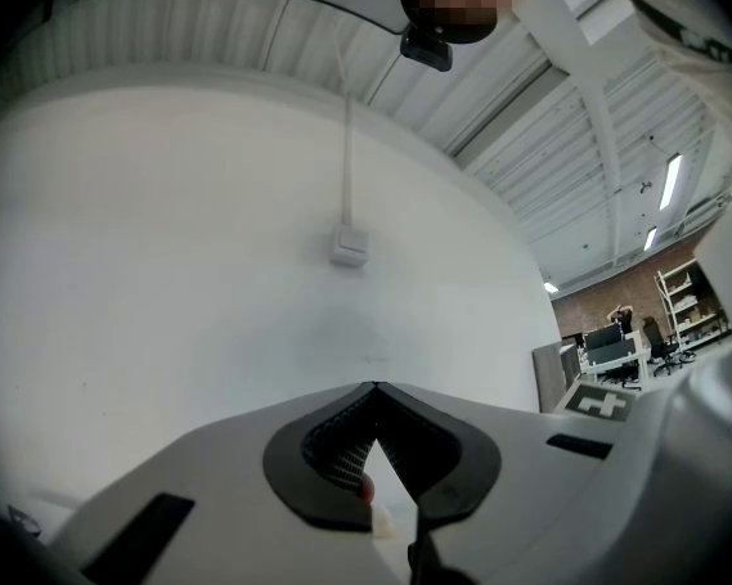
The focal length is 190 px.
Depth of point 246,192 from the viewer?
about 16.2 inches

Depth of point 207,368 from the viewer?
about 10.9 inches

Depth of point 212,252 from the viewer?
about 13.4 inches

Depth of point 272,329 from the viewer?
about 13.8 inches

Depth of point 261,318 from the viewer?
about 13.7 inches

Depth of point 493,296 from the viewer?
about 30.2 inches

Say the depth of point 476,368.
about 22.3 inches

